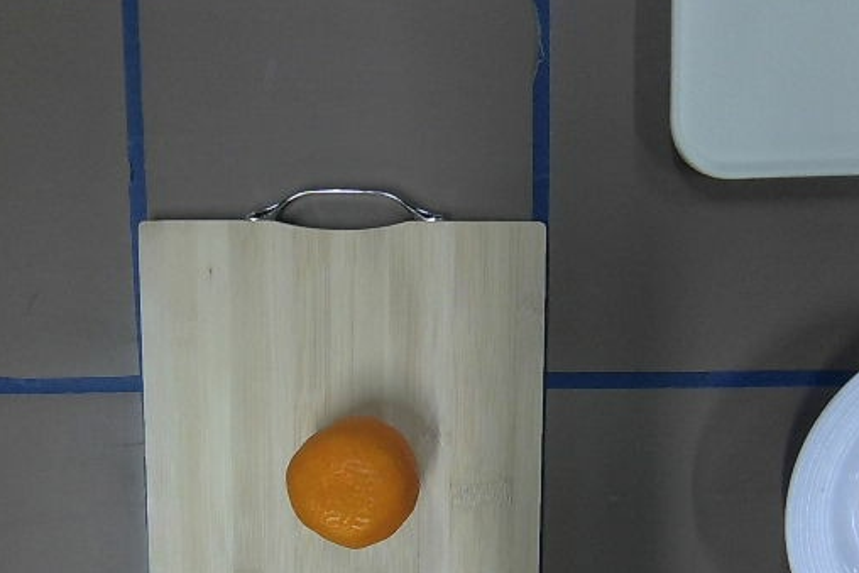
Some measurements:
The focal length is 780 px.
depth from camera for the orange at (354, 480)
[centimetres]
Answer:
40.8 cm
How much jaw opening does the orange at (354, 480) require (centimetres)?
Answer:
6.9 cm
